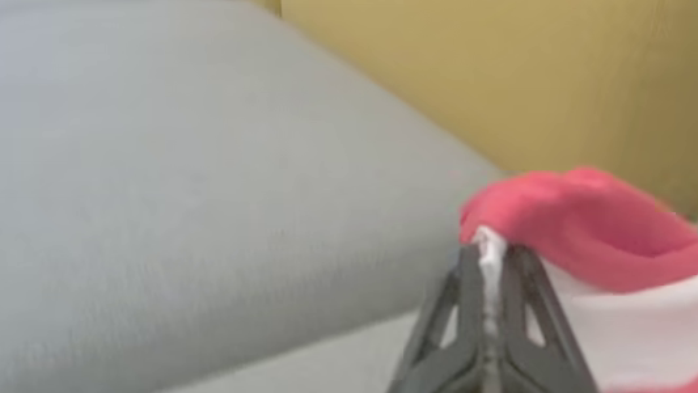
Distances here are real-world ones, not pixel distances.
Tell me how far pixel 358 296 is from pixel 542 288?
0.506m

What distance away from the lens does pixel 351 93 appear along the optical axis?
0.938 m

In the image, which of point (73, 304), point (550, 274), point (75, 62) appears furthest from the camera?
point (75, 62)

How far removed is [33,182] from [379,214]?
13.56 inches

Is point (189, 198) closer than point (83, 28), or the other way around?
point (189, 198)

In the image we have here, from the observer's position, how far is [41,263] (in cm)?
58.4

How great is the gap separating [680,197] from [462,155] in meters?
0.259

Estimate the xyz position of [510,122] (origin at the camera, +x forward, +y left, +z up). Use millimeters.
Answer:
(777, -198, 92)

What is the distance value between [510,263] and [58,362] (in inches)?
19.52

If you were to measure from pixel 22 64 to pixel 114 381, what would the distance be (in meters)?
0.699

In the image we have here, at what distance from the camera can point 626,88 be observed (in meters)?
0.607

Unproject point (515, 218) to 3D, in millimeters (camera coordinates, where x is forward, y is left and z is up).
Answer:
(99, -26, -3)

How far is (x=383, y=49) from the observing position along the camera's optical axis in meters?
1.086

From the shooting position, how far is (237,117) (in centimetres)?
81.9

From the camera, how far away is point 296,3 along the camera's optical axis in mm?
1455

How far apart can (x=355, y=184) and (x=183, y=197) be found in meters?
0.162

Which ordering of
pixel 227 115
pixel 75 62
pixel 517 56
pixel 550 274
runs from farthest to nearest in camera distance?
pixel 75 62
pixel 227 115
pixel 517 56
pixel 550 274

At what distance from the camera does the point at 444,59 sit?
89.9 centimetres

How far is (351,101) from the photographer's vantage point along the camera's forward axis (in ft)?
2.955

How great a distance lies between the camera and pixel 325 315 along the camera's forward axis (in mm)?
578

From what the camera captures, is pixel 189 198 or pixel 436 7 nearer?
pixel 189 198

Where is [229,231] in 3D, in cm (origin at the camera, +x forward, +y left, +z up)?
(61.0, 10.3, -3.2)

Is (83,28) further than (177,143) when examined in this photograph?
Yes
